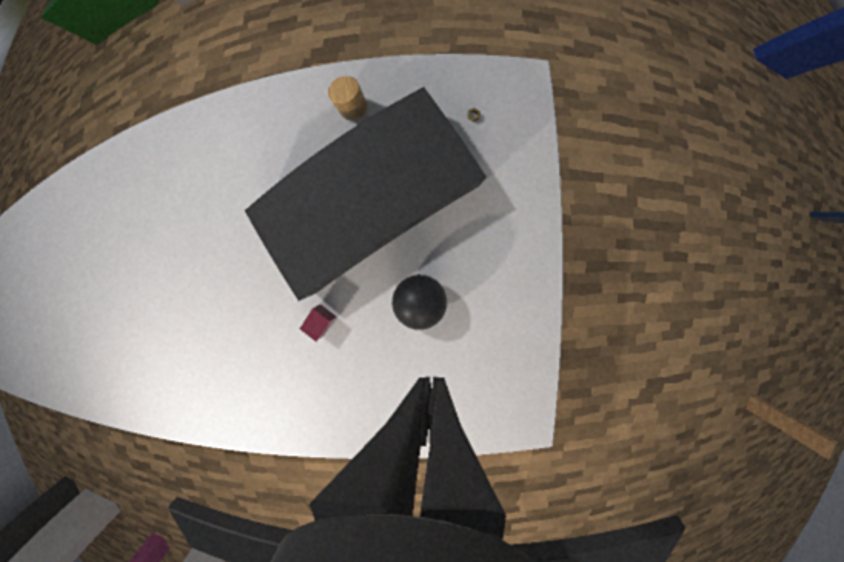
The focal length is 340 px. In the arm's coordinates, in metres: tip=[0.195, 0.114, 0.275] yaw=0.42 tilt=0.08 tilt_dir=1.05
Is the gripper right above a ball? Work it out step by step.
Ball: pixel (419, 302)
Going straight down, the gripper lands at: (431, 308)
Offset right in the picture ≈ -0.013 m
Offset up in the picture ≈ 0.007 m
Picture right, in the arm's axes = (cos(yaw), sin(yaw)) = (cos(0.42), sin(0.42)) = (0.913, 0.408)
Picture up, in the arm's axes = (-sin(yaw), cos(yaw)) = (-0.408, 0.913)
Move = offset right · picture right + offset up · picture up = -0.013 · (0.913, 0.408) + 0.007 · (-0.408, 0.913) = (-0.015, 0.001) m
Target = tip + move = (0.195, 0.114) + (-0.015, 0.001) = (0.180, 0.115) m
Distance to move = √((-0.015)² + 0.001²) = 0.015 m
Lined up (within 0.02 m)? 0.015 < 0.02, so yes
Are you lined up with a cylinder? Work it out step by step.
Cylinder: pixel (348, 97)
Going straight down, the gripper lands at: (431, 308)
Offset right in the picture ≈ -0.096 m
Offset up in the picture ≈ 0.249 m
Picture right, in the arm's axes = (cos(yaw), sin(yaw)) = (cos(0.42), sin(0.42)) = (0.913, 0.408)
Picture up, in the arm's axes = (-sin(yaw), cos(yaw)) = (-0.408, 0.913)
Move = offset right · picture right + offset up · picture up = -0.096 · (0.913, 0.408) + 0.249 · (-0.408, 0.913) = (-0.189, 0.188) m
Target = tip + move = (0.195, 0.114) + (-0.189, 0.188) = (0.006, 0.302) m
Distance to move = √((-0.189)² + 0.188²) = 0.267 m
Lined up (within 0.02 m)? 0.267 ≥ 0.02, so no
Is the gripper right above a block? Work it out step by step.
Block: pixel (318, 322)
Going straight down, the gripper lands at: (431, 308)
Offset right in the picture ≈ -0.143 m
Offset up in the picture ≈ -0.021 m
Picture right, in the arm's axes = (cos(yaw), sin(yaw)) = (cos(0.42), sin(0.42)) = (0.913, 0.408)
Picture up, in the arm's axes = (-sin(yaw), cos(yaw)) = (-0.408, 0.913)
Move = offset right · picture right + offset up · picture up = -0.143 · (0.913, 0.408) + (-0.021) · (-0.408, 0.913) = (-0.122, -0.078) m
Target = tip + move = (0.195, 0.114) + (-0.122, -0.078) = (0.073, 0.036) m
Distance to move = √((-0.122)² + (-0.078)²) = 0.145 m
Lined up (within 0.02 m)? 0.145 ≥ 0.02, so no
